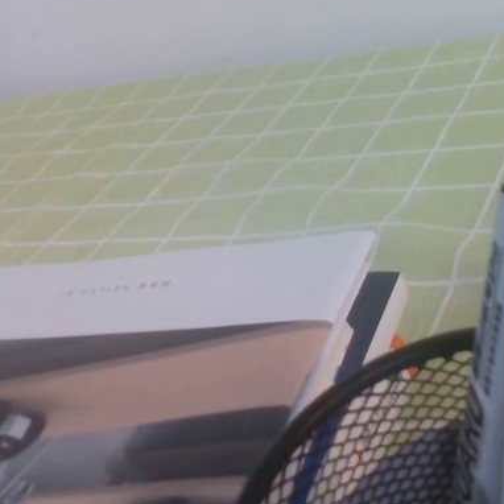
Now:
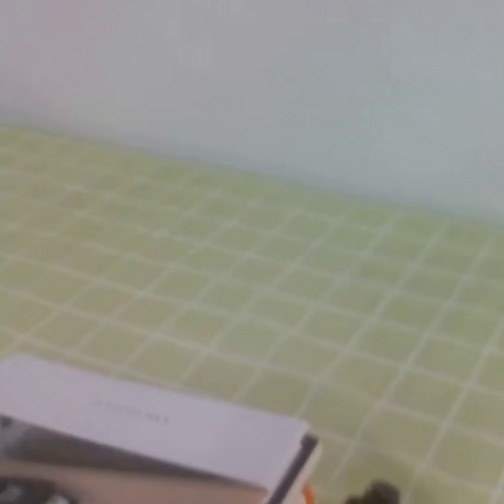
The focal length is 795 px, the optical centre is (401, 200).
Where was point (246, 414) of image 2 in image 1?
[279, 247]
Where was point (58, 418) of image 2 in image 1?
[17, 325]
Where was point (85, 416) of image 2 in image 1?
[53, 312]
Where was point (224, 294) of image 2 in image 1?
[243, 177]
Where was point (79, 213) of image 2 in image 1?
[60, 152]
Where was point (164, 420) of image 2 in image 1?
[164, 285]
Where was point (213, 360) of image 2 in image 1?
[242, 244]
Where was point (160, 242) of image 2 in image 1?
[157, 151]
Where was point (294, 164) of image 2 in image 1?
[298, 32]
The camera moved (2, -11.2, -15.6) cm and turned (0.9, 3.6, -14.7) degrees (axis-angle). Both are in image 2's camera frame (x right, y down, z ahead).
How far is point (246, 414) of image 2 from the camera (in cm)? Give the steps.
Match in image 1: (279, 247)
Lens distortion: small
Corrected for the turn = (279, 247) rotated by (-0.9, -3.6, 14.7) degrees = (218, 221)
Disparity in y = 221 − 414 = -193 px
Pixels from centre = 221 − 200 = 21 px
Depth = (focal length × move down − pixels from centre × move ahead) / disparity = (795 × (-11.2) − 21 × (-15.6)) / (-193) = (-8904 − (-327.6)) / (-193) = -8576.4 / (-193) = 44.4 cm
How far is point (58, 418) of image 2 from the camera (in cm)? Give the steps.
Match in image 1: (17, 325)
Lens distortion: too large to triangulate
Depth by eye ≈ 44.9 cm
